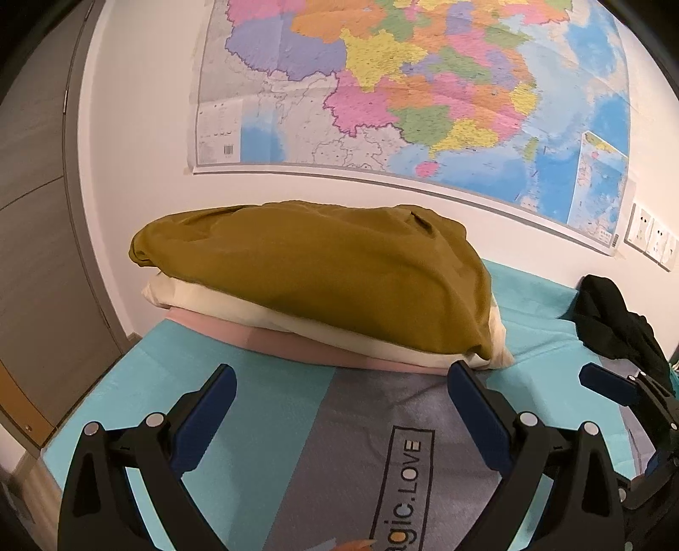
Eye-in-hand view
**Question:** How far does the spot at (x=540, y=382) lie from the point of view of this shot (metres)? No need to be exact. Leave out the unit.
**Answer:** 0.24

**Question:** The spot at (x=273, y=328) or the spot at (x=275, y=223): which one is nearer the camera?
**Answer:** spot at (x=273, y=328)

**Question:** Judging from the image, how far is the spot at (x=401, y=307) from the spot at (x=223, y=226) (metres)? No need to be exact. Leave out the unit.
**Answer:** 0.30

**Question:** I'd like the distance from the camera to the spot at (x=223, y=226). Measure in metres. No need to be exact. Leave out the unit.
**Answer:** 0.37

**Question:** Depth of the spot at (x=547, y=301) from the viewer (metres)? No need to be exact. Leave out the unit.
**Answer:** 0.39

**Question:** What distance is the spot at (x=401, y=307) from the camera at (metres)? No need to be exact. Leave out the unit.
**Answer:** 0.22

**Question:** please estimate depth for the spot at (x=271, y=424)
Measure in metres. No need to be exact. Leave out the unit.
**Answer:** 0.20

